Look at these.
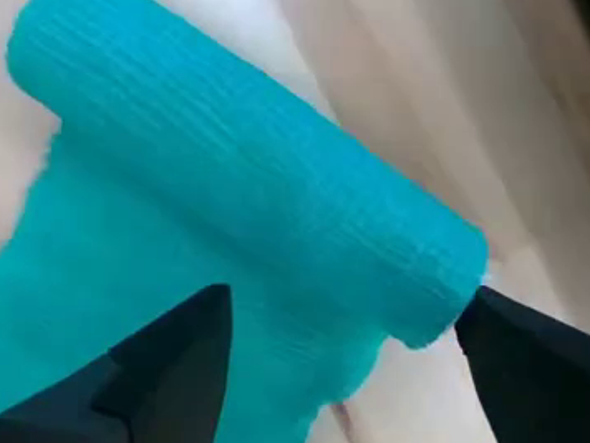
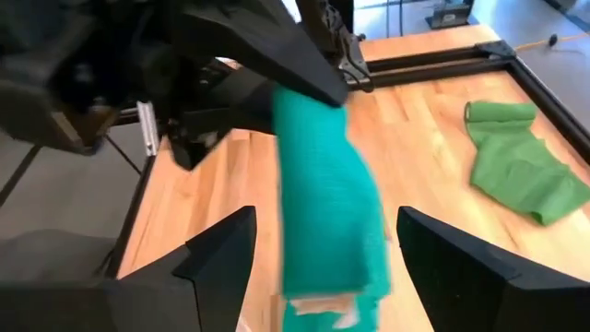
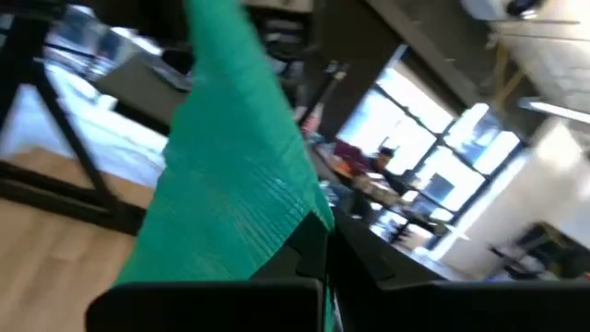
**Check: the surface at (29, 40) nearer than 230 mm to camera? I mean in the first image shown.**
Yes.

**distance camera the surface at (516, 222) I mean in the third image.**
It's 4055 mm away.

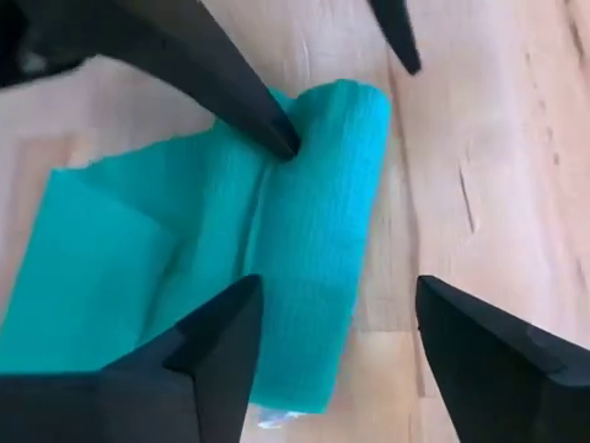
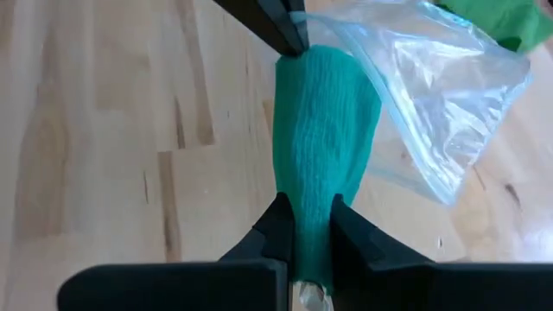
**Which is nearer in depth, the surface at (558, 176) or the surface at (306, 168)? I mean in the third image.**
The surface at (306, 168) is closer to the camera.

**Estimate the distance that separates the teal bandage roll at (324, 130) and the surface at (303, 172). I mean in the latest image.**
Roughly 18 mm in a straight line.

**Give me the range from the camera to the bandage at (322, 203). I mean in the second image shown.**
Looks like 99 mm.

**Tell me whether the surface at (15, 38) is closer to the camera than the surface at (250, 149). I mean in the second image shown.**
Yes.

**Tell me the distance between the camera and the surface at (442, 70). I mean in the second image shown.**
It's roughly 608 mm from the lens.

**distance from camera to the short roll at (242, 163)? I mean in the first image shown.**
94 mm, roughly.

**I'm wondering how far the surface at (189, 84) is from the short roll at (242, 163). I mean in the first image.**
It's about 17 mm.

